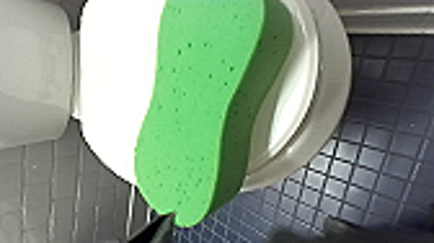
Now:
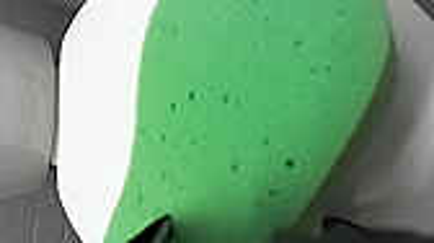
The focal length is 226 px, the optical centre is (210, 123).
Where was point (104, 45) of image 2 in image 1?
[117, 13]
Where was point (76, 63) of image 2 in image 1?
[90, 28]
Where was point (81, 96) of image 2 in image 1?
[96, 57]
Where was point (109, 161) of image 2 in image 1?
[123, 107]
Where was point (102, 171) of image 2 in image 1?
[117, 115]
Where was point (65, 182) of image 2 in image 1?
[86, 126]
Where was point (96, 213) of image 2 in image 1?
[115, 145]
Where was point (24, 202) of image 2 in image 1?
[43, 153]
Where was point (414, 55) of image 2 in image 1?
[301, 22]
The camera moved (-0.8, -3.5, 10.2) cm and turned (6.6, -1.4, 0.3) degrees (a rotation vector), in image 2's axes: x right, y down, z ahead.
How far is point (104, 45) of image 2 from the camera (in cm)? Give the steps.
Match in image 1: (117, 13)
Lens distortion: small
Corrected for the turn = (117, 13) rotated by (-6.6, 1.4, -0.3) degrees = (127, 45)
Disparity in x = 127 − 104 = 23 px
Pixels from centre = 127 − 210 = -83 px
Depth = (focal length × move right − pixels from centre × move ahead) / disparity = (226 × (-0.8) − (-83) × 10.2) / 23 = (-180.8 − (-846.6)) / 23 = 665.8 / 23 = 28.9 cm
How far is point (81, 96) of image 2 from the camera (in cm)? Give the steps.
Match in image 1: (96, 57)
Lens distortion: small
Corrected for the turn = (96, 57) rotated by (-6.6, 1.4, -0.3) degrees = (105, 86)
Disparity in x = 105 − 81 = 24 px
Pixels from centre = 105 − 210 = -105 px
Depth = (focal length × move right − pixels from centre × move ahead) / disparity = (226 × (-0.8) − (-105) × 10.2) / 24 = (-180.8 − (-1071)) / 24 = 890.2 / 24 = 37.1 cm
